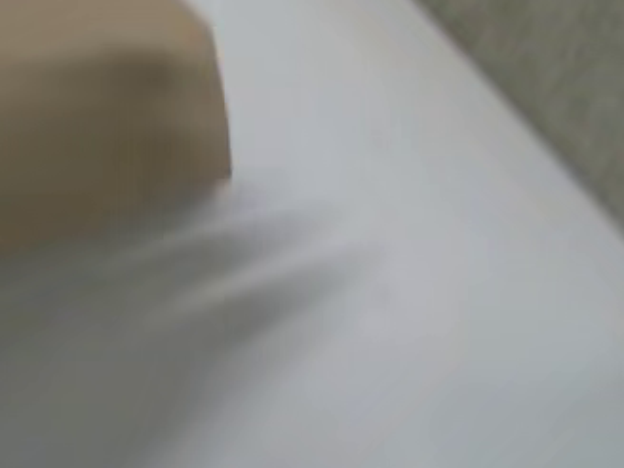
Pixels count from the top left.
the spot at pixel (236, 261) depth value	0.274m
the spot at pixel (581, 242) camera range	0.529m
direct distance the spot at pixel (446, 18)–the spot at pixel (236, 261)	0.444m
Distance (the spot at pixel (484, 362), the spot at pixel (322, 118))	0.142m
the spot at pixel (223, 295) depth estimate	0.258m
camera proximity the spot at pixel (484, 362) vs the spot at pixel (562, 183)	the spot at pixel (484, 362)
the spot at pixel (562, 183) → the spot at pixel (581, 242) length	0.072m
